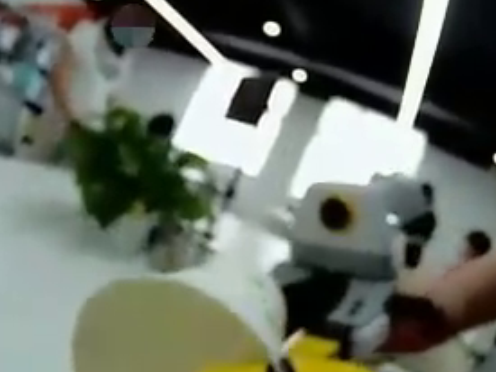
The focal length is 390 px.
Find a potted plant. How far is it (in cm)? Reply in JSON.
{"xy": [145, 186], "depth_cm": 77.5}
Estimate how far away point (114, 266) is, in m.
0.73
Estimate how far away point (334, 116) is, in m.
5.48
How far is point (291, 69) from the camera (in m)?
5.35
